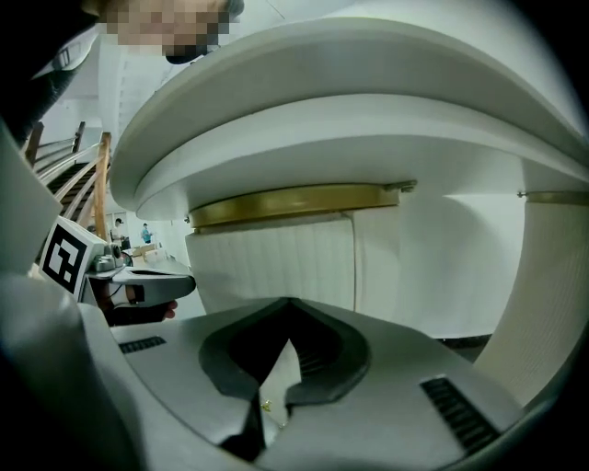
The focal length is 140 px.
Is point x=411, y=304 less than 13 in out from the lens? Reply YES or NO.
NO
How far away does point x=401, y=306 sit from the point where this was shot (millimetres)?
about 491 mm
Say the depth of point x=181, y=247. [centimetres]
about 198.2 cm
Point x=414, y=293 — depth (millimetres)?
about 456 mm
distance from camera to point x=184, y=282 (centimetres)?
about 14.5 cm
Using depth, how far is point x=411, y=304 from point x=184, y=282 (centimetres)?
about 77.4 cm
